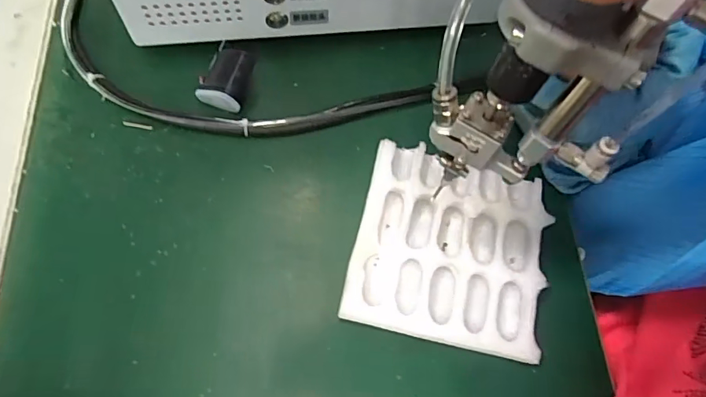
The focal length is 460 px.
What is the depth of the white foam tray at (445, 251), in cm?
32.1
